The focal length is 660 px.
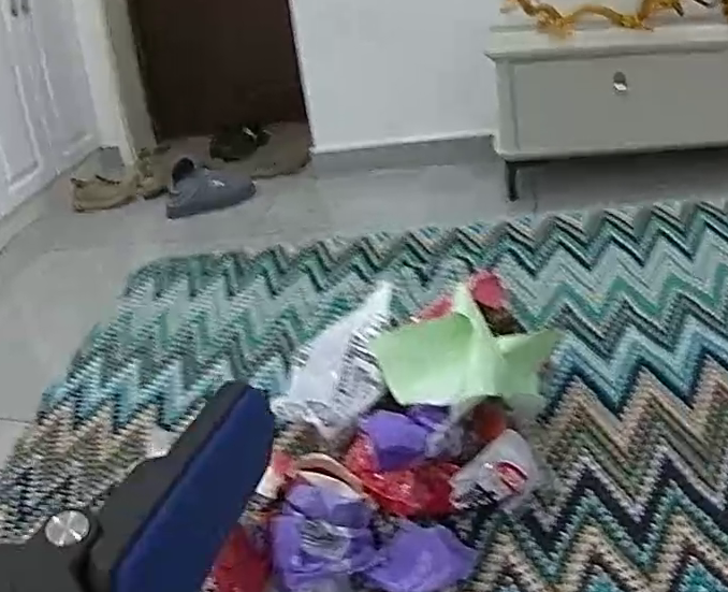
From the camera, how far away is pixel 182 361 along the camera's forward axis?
1.644 feet

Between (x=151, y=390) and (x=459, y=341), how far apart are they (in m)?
0.248

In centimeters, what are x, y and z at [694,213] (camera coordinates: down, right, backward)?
(-6.9, 28.8, -52.4)

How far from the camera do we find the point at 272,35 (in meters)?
2.491

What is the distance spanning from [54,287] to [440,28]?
53.97 inches

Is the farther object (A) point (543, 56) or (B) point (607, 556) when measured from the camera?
(A) point (543, 56)

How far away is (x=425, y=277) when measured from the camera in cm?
53.0

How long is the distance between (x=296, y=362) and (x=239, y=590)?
0.717 feet

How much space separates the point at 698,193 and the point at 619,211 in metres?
1.188

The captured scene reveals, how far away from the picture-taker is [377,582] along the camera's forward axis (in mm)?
289

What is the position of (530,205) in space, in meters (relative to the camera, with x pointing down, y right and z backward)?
(-0.234, 0.434, -1.669)

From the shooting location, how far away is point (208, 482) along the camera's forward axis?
9.8 cm

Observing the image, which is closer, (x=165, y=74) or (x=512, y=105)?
(x=512, y=105)

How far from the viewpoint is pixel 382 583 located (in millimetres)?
286

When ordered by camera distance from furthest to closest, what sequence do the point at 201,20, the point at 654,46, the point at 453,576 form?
the point at 201,20 → the point at 654,46 → the point at 453,576

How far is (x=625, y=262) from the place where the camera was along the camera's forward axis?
19.17 inches

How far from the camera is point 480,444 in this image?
343mm

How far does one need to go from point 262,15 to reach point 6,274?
4.557ft

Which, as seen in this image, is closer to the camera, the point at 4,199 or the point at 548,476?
the point at 548,476

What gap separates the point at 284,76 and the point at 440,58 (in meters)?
0.931

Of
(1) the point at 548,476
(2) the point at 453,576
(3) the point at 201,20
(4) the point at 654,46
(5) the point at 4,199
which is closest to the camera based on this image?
(2) the point at 453,576

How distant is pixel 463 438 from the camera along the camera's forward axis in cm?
34.2

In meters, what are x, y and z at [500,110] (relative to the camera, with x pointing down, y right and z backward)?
(-0.476, 0.344, -1.619)
